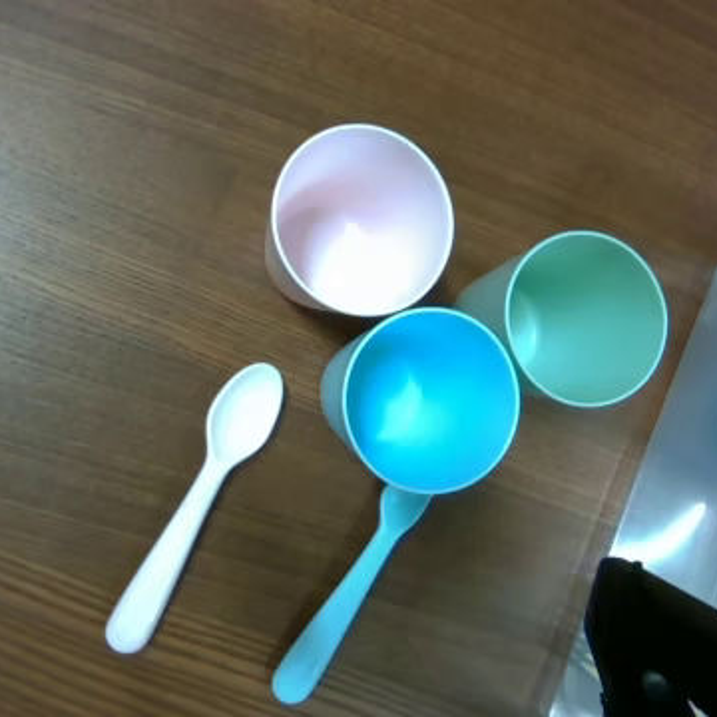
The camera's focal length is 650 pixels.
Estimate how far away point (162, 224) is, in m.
0.33
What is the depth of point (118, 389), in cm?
32.5
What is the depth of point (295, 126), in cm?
34.3
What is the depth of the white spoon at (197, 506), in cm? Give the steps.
Real size ≈ 15.8 cm
Edge pixels: (124, 652), (268, 365)
Size in pixels = sqrt((268 - 124)^2 + (652 - 365)^2) = 321 px
Distance = focal length * real size / size in pixels = 650 * 15.8 / 321 = 32.0 cm
